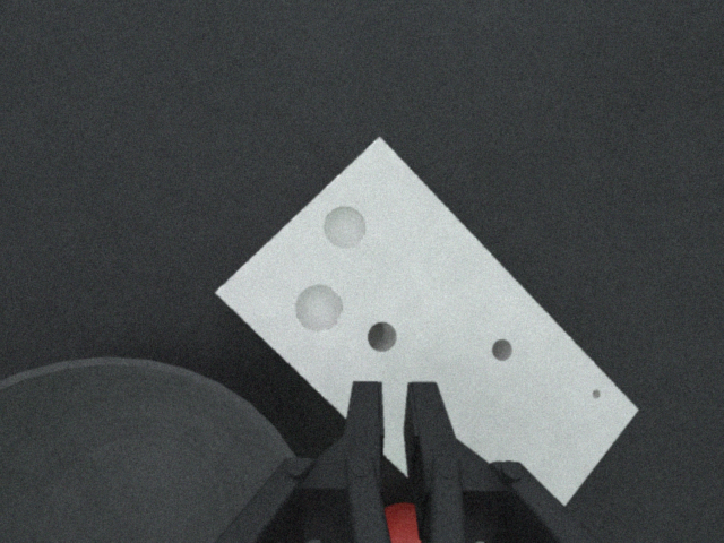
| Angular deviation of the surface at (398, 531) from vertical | 26 degrees |
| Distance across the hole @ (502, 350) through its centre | 1.0 cm |
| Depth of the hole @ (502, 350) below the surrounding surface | 1.5 cm |
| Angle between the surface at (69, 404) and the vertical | 47 degrees |
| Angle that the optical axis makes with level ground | 80 degrees |
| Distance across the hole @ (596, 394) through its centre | 0.4 cm |
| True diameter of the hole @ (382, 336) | 1.3 cm |
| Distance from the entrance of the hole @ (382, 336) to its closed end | 2.6 cm |
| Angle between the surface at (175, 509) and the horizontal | 0 degrees |
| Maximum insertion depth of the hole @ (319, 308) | 0.5 cm |
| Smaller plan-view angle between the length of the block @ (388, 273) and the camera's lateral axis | 45 degrees |
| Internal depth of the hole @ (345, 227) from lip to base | 0.4 cm |
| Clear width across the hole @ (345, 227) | 1.9 cm |
